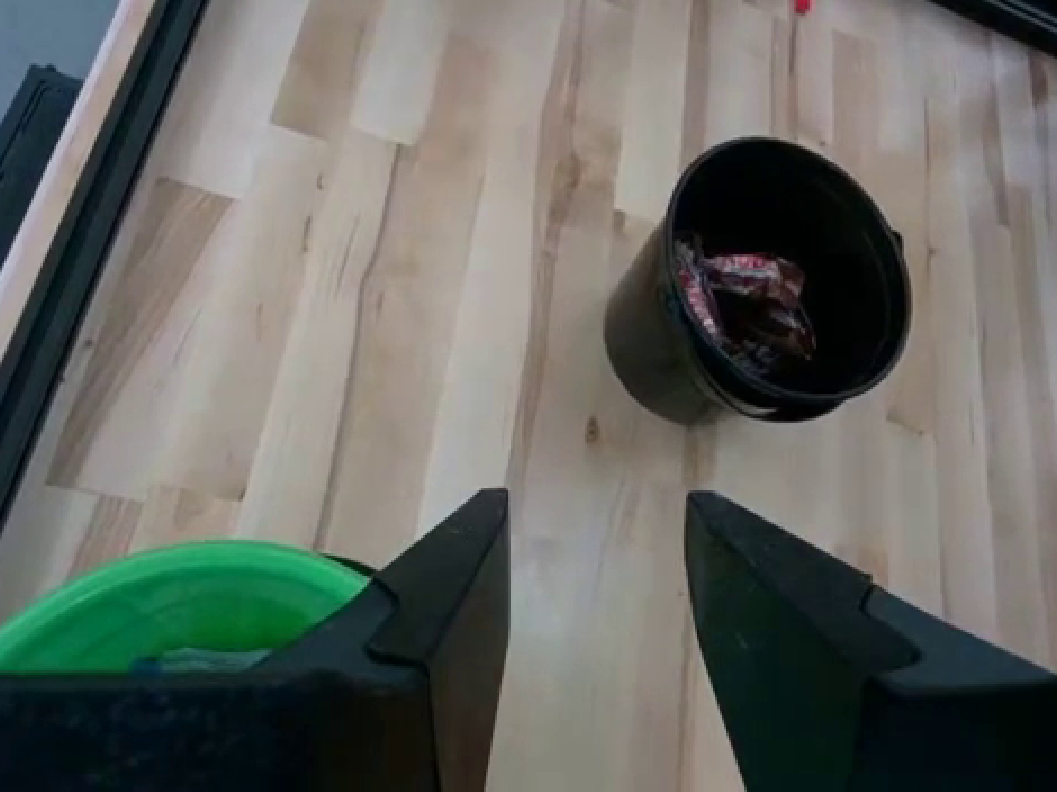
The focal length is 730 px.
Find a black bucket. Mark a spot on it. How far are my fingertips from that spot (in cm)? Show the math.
Where the fingertips would meet: at (602, 521), depth ≈ 11.0 cm
Black bucket: at (765, 199), depth ≈ 42.2 cm
Forward = object depth − fingertip depth = 42.2 − 11.0 = 31.2 cm
Right of the fingertips ≈ 12.4 cm
Down from the fingertips ≈ -13.2 cm
Total distance = √(forward² + right² + down²) = √(31.2² + 12.4² + (-13.2)²) = 36.1 cm
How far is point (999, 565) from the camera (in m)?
0.50
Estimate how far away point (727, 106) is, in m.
0.54
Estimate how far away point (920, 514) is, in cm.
49.3
